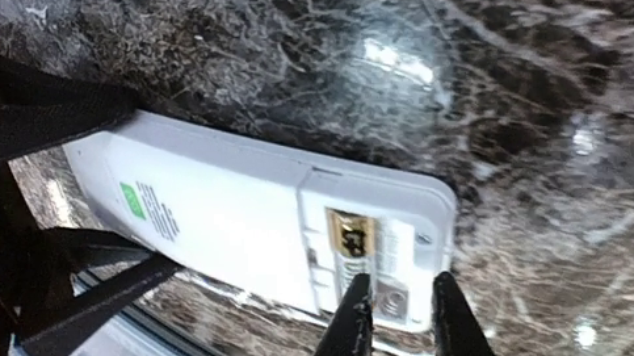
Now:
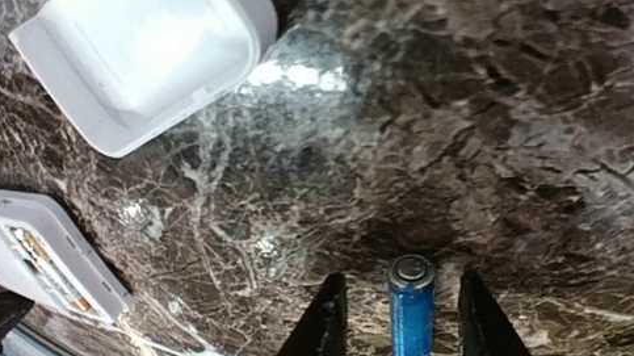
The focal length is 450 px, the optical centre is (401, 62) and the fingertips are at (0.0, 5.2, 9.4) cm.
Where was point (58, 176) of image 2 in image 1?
[490, 160]
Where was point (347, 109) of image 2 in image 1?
out of view
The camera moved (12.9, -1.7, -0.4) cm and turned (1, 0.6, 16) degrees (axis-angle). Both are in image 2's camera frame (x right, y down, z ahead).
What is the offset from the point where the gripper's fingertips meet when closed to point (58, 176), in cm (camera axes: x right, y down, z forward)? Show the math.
In image 1: (490, 160)
Lens distortion: too large to triangulate
Estimated depth ≈ 10.6 cm
Right of the camera ≈ -10.4 cm
Down from the camera ≈ 3.4 cm
Offset = (right, down, depth) − fingertips = (-10.4, 3.4, 10.6) − (0.0, 5.2, 9.4) = (-10.4, -1.8, 1.2) cm
Is that point where the fingertips would close? no
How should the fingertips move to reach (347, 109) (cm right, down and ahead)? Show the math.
In image 1: out of view, so can't triangulate
Estimated depth ≈ 7.7 cm
Right of the camera = (x − centre x) × depth / focal length = (347 − 401) × 7.7 / 450 = -0.9 cm
Down from the camera = (y − centre y) × depth / focal length = (109 − 62) × 7.7 / 450 = 0.8 cm
Offset = (right, down, depth) − fingertips = (-0.9, 0.8, 7.7) − (0.0, 5.2, 9.4) = (-0.9, -4.4, -1.7) cm
Is that point where the fingertips would close? no
